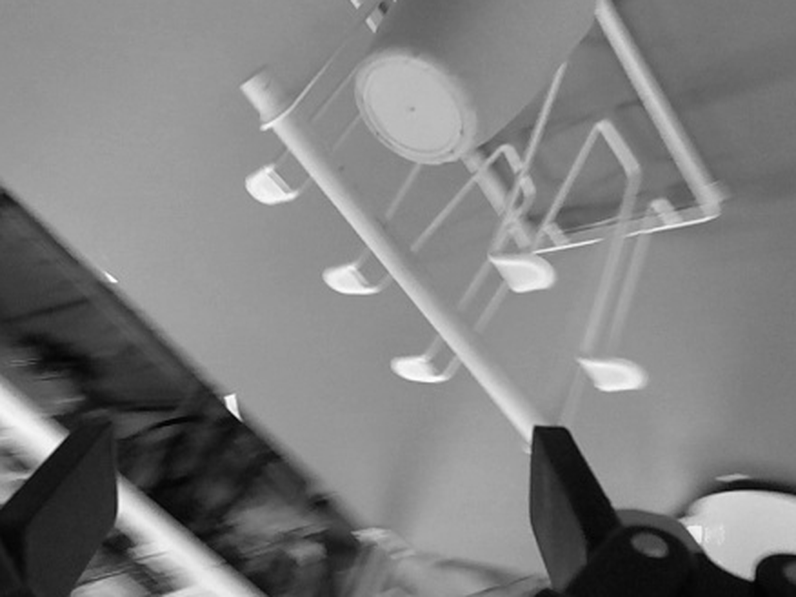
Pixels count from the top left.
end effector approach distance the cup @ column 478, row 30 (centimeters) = 9.5
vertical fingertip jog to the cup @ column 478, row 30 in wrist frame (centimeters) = up: 11.5
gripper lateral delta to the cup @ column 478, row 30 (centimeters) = right: 5.0
